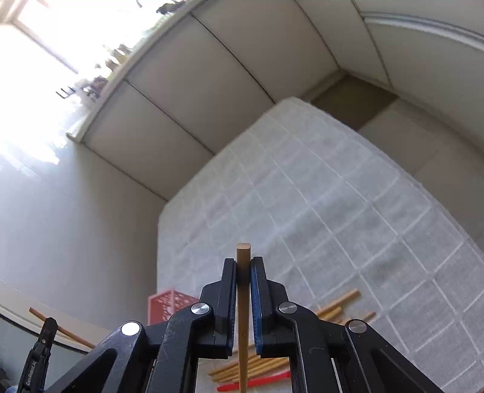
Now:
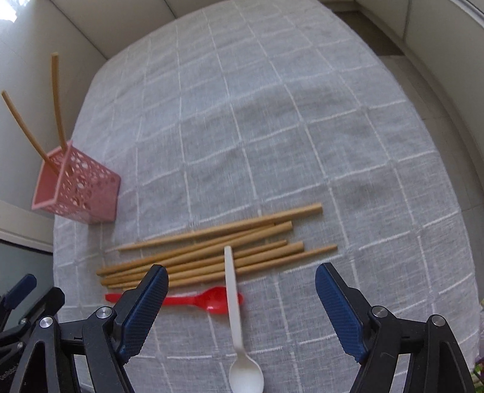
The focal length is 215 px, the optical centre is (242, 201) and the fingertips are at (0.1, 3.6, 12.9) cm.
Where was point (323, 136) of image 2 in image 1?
[348, 239]
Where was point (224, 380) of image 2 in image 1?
out of view
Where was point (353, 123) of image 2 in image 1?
[365, 219]
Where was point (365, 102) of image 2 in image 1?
[370, 197]
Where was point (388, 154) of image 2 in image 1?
[395, 231]
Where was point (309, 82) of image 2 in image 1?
[328, 199]
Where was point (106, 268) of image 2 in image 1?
[214, 369]
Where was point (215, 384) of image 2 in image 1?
out of view
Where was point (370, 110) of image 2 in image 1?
[375, 202]
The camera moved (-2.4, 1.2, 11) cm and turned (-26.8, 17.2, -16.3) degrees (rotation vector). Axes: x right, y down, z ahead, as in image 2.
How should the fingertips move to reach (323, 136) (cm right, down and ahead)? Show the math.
In image 1: (348, 239)
Lens distortion: too large to triangulate
Depth ≈ 21.1 cm
Right of the camera ≈ 8.7 cm
Down from the camera ≈ -7.0 cm
From the fingertips = (right, down, depth) − fingertips = (8.7, -7.0, 21.1) − (0.1, 3.6, 12.9) = (8.6, -10.6, 8.2) cm
Is that point where the fingertips would close? no
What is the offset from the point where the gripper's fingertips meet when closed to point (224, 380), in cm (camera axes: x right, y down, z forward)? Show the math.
In image 1: out of view, so can't triangulate
Depth ≈ 16.0 cm
Right of the camera ≈ -1.8 cm
Down from the camera ≈ 17.9 cm
From the fingertips = (right, down, depth) − fingertips = (-1.8, 17.9, 16.0) − (0.1, 3.6, 12.9) = (-1.9, 14.3, 3.1) cm
Is that point where the fingertips would close? no
